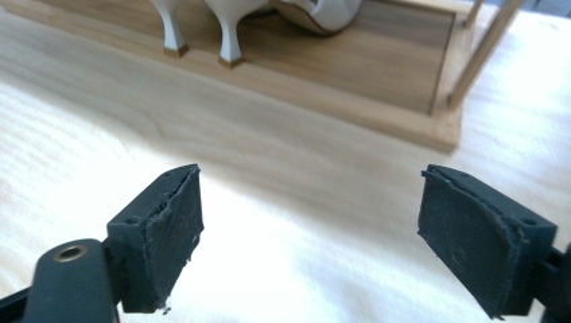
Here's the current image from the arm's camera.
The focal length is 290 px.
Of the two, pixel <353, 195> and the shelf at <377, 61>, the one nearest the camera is pixel <353, 195>.
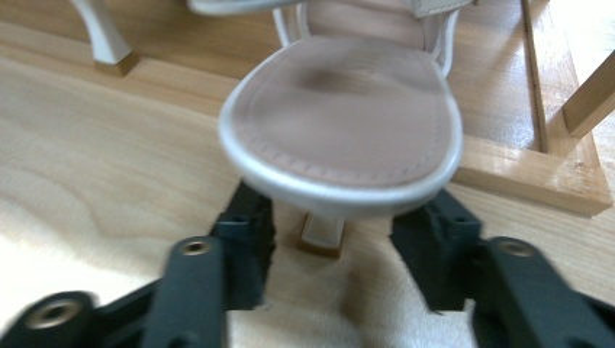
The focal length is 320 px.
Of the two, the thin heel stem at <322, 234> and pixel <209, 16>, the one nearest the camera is the thin heel stem at <322, 234>.
